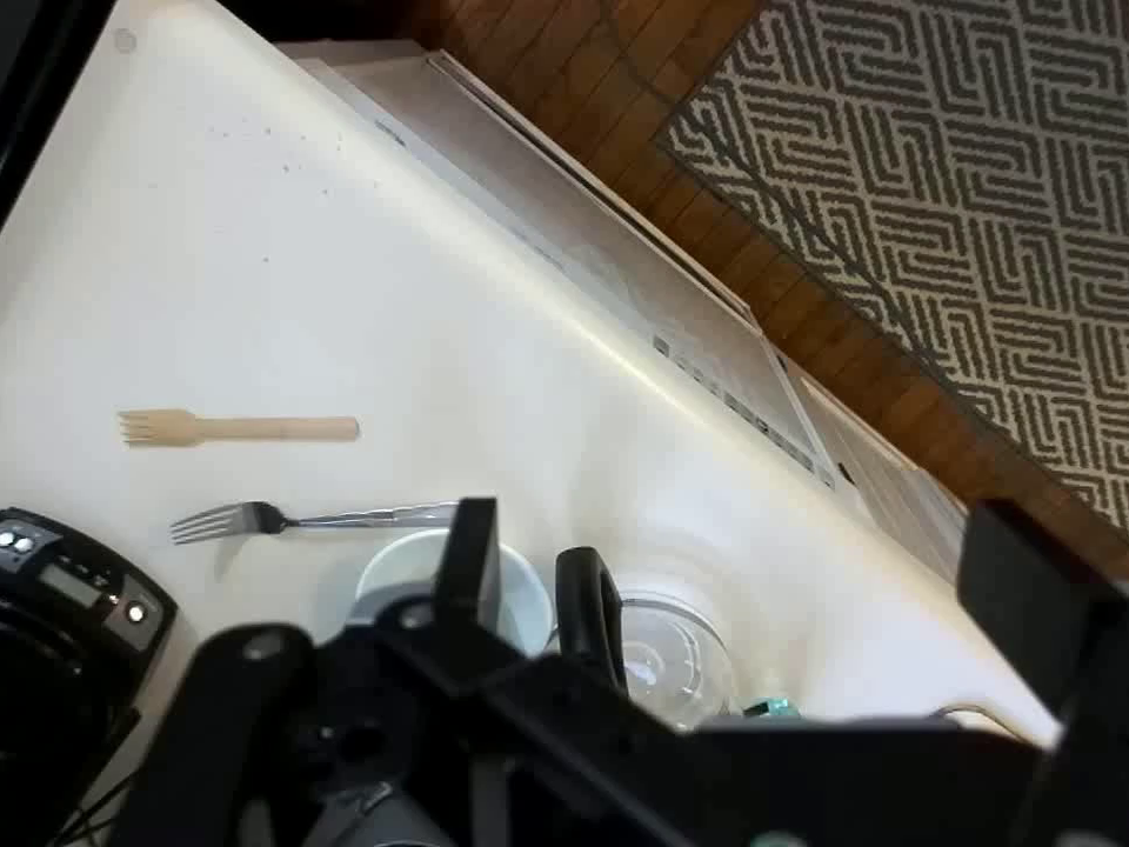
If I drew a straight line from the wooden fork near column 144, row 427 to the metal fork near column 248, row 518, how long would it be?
9.2 cm

